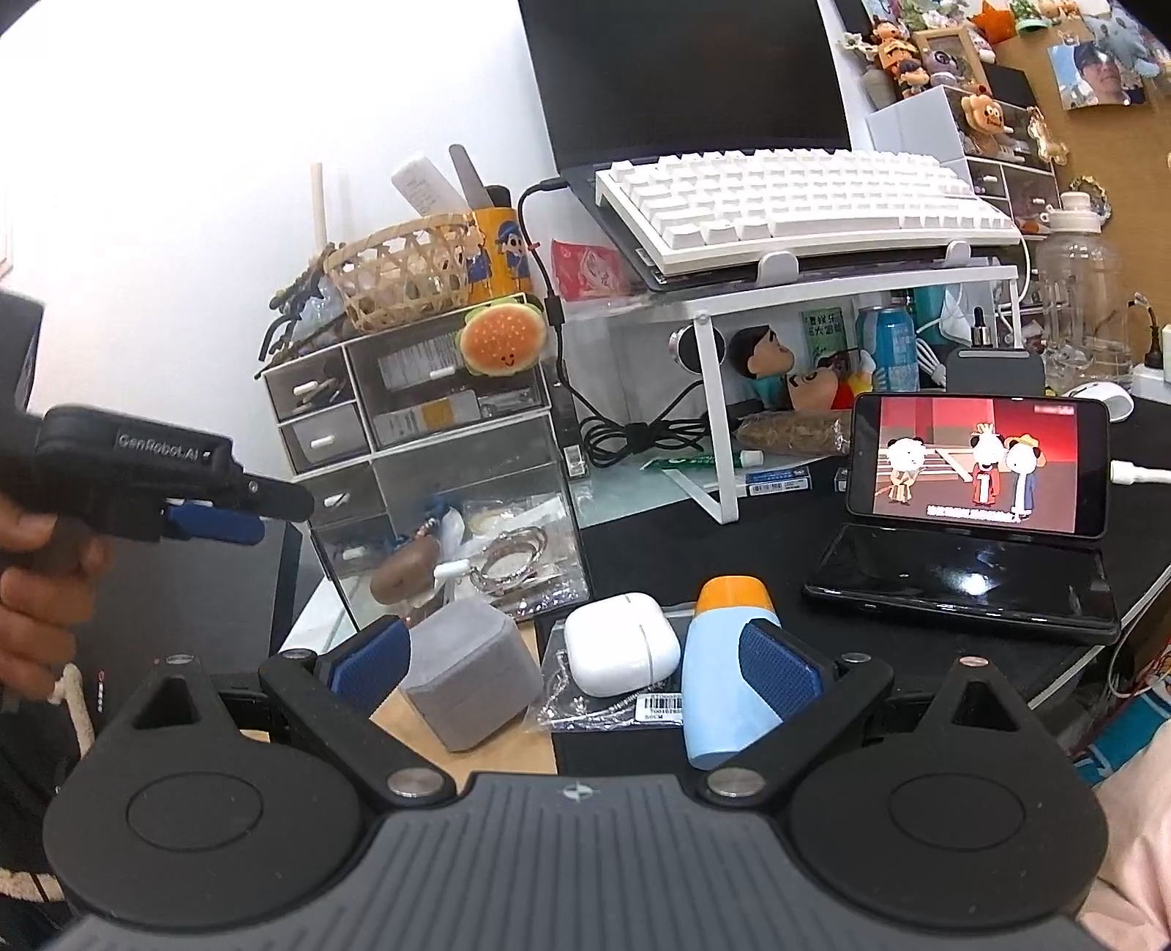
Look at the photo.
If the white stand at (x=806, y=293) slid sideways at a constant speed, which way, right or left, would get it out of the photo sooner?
right

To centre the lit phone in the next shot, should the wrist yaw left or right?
right

